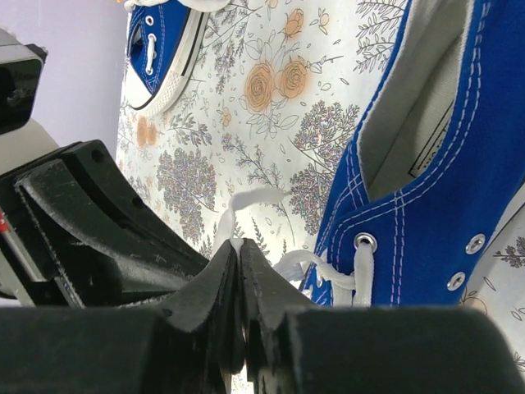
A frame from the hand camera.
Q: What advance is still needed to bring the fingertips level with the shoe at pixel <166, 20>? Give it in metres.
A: That'd be 0.278 metres.
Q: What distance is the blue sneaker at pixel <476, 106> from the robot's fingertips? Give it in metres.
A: About 0.096 metres straight-line.
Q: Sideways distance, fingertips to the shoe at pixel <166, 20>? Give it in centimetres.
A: 7.3 centimetres to the left, more or less.
